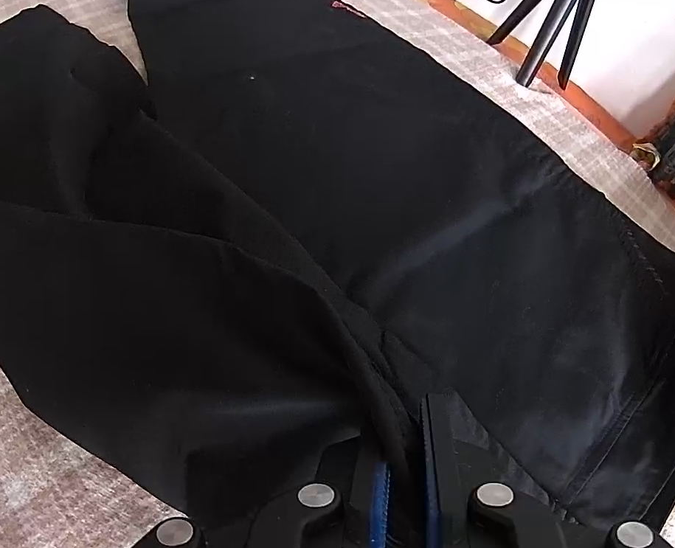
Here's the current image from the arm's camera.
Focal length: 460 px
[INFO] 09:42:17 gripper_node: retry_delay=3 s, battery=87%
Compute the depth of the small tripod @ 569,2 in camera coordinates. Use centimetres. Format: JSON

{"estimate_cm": 34.1}

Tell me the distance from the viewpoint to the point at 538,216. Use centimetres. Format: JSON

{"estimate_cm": 28.1}

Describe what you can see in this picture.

A black garment lies spread out on a pale checked fabric, with a black gripper at the bottom edge and some dark legs like a tripod's at the top right.

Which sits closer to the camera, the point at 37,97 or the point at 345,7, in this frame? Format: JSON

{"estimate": "point at 37,97"}

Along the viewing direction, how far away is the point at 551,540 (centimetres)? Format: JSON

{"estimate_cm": 5.5}

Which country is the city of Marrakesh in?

Marrakesh is in Morocco.

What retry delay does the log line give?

The retry delay is 3 s.

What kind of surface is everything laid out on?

A pale checked cloth

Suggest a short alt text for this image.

Gripper at a black garment

